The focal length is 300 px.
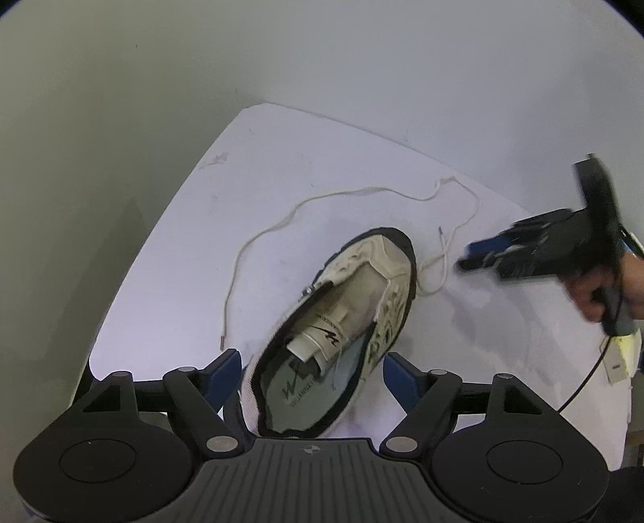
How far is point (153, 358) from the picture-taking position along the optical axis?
10.58 inches

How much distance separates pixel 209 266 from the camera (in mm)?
327

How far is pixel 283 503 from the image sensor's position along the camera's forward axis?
4.3 centimetres

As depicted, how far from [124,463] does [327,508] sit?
0.04m

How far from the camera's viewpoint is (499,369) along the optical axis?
0.32 meters

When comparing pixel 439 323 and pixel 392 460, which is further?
pixel 439 323

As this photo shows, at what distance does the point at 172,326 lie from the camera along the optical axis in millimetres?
289

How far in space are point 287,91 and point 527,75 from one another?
0.40 metres

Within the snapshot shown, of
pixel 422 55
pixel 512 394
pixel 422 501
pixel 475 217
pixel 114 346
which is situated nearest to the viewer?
pixel 422 501

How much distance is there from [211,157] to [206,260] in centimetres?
17.7

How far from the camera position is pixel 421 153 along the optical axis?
468mm

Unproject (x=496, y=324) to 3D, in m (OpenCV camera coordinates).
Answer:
(0.242, 0.058, 0.349)

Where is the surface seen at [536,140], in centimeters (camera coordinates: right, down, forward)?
(35.7, -22.7, 35.0)

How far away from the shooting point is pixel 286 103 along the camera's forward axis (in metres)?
0.48

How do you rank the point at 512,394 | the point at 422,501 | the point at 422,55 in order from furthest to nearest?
the point at 422,55 > the point at 512,394 > the point at 422,501

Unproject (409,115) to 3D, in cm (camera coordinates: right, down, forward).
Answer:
(15.3, -27.1, 42.4)

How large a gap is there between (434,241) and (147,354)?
378mm

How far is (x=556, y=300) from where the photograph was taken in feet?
1.24

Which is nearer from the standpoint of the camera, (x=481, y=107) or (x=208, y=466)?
(x=208, y=466)

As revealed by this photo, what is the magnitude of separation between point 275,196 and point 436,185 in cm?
25.8

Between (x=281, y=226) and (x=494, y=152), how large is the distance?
371 millimetres

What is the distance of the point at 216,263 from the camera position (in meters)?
0.33

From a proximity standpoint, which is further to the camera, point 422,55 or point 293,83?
point 293,83
